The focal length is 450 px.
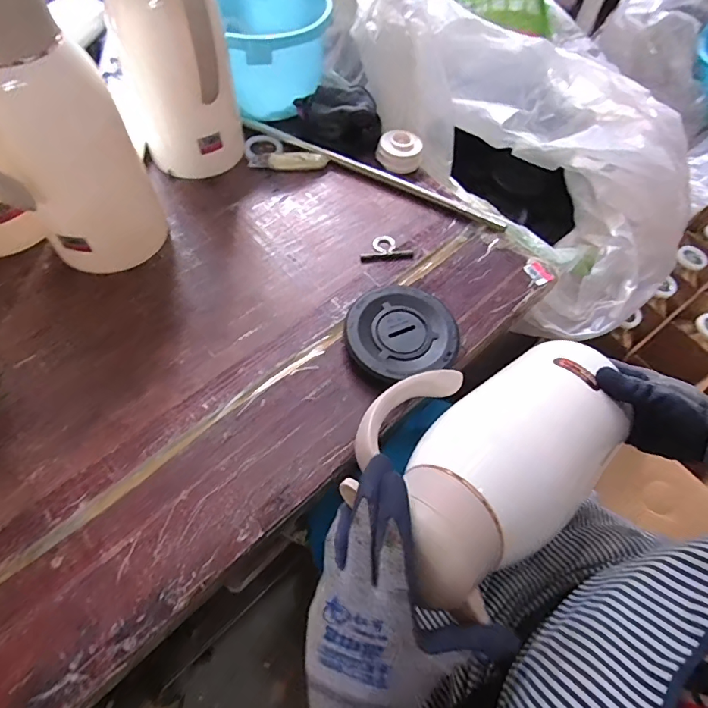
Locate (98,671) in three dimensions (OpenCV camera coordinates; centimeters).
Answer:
(-20.1, 25.1, 35.3)

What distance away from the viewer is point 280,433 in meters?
0.46

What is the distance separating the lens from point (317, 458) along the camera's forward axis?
0.46m

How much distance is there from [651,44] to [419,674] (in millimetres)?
1742

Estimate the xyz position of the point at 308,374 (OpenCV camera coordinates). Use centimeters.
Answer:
(-5.1, 2.3, 50.1)

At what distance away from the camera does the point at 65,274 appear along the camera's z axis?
53.4cm

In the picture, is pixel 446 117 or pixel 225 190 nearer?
pixel 225 190

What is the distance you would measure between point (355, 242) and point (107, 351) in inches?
12.89

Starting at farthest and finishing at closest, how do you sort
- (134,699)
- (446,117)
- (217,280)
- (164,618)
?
(134,699)
(446,117)
(217,280)
(164,618)

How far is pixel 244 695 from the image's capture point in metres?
0.87

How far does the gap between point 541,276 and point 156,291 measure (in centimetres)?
49.2

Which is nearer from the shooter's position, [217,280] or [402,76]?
[217,280]

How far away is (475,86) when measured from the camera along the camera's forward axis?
761mm

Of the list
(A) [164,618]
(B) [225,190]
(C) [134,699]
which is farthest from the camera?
(C) [134,699]

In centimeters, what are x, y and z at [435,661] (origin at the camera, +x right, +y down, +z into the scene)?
(5.1, 19.2, 27.9)

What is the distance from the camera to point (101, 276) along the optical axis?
539 millimetres

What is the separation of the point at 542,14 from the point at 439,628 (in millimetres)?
1034

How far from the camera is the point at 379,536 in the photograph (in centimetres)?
28.4

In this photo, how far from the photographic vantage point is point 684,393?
0.40 metres

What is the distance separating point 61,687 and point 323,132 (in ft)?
2.31

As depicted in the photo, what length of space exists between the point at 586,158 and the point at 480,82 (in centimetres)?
22.6

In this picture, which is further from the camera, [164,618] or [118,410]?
[118,410]

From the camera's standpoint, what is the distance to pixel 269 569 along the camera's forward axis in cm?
92.8
